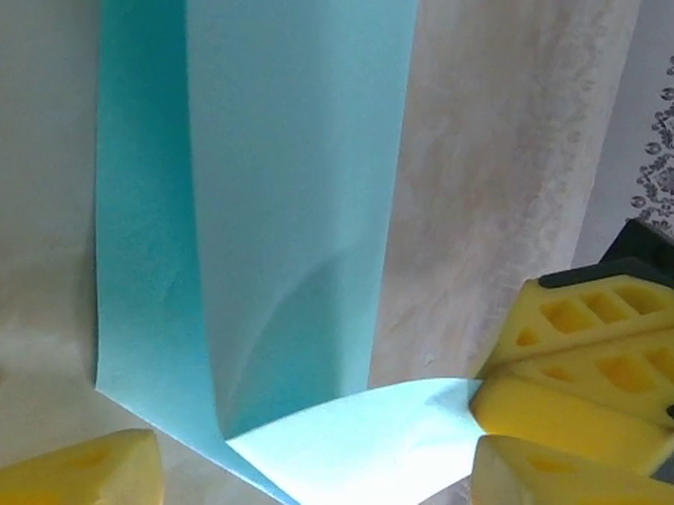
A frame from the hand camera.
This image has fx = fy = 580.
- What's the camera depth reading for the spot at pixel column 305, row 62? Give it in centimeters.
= 11.7
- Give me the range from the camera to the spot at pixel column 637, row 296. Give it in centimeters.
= 15.6
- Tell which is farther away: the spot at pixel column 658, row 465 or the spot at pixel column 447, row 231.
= spot at pixel column 447, row 231
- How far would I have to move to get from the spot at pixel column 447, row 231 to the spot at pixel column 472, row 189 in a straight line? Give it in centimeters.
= 2.6
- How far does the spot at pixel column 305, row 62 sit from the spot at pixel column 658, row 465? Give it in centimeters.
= 10.9
